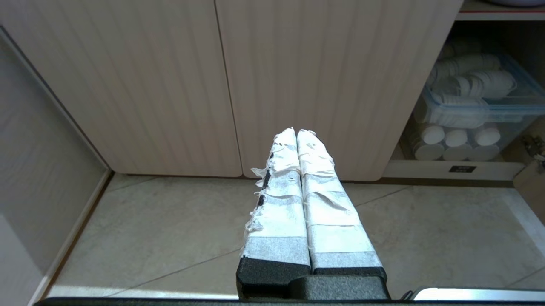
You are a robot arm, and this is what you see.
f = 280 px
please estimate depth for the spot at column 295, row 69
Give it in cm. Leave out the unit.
56.4
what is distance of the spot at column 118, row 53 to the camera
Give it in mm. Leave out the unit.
557
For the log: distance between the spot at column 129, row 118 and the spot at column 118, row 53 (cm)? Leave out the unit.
18.6
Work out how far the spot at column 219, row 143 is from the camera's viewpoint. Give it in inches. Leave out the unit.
29.6
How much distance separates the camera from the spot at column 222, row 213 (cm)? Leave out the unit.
83.8
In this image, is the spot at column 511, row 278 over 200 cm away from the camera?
no
